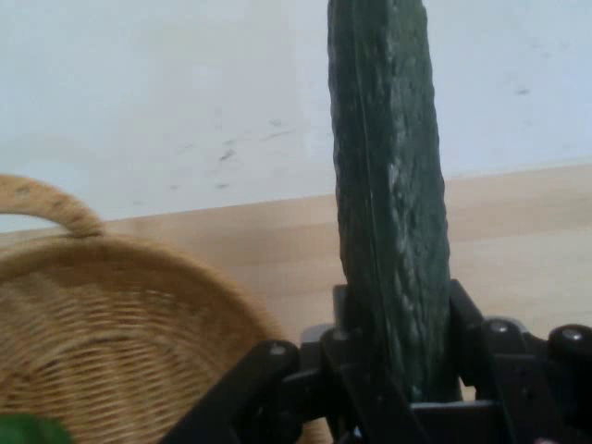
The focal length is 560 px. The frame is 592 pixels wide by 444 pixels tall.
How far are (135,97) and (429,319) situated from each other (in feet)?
1.15

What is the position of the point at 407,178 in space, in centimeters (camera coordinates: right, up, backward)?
(3.0, 1.2, -15.4)

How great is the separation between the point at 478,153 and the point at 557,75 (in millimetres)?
94

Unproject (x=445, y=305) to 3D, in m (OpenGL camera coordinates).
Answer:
(0.041, -0.023, -0.154)

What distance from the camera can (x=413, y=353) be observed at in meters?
0.15

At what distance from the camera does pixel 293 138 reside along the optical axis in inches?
16.84

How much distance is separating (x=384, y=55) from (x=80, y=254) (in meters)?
0.23

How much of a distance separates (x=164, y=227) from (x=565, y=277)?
0.898ft

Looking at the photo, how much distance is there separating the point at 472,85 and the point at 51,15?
34.5 cm

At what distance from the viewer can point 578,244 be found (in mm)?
382

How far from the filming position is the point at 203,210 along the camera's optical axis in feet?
1.30

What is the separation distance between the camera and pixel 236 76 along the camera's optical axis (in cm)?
44.3

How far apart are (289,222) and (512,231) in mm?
154

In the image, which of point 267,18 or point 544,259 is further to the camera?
point 267,18

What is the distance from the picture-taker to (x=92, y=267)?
1.107 feet

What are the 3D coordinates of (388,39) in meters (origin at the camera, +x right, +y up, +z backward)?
(0.026, 0.051, -0.156)

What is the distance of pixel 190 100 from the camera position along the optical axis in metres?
0.44

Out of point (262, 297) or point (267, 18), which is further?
point (267, 18)

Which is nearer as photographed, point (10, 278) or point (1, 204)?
point (1, 204)

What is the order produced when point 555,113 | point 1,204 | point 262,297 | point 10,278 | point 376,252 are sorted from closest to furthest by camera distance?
1. point 376,252
2. point 1,204
3. point 10,278
4. point 262,297
5. point 555,113

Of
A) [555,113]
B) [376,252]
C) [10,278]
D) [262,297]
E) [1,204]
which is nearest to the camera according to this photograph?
[376,252]

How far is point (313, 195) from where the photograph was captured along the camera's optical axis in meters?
0.40

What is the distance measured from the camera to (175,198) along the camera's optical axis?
1.352ft
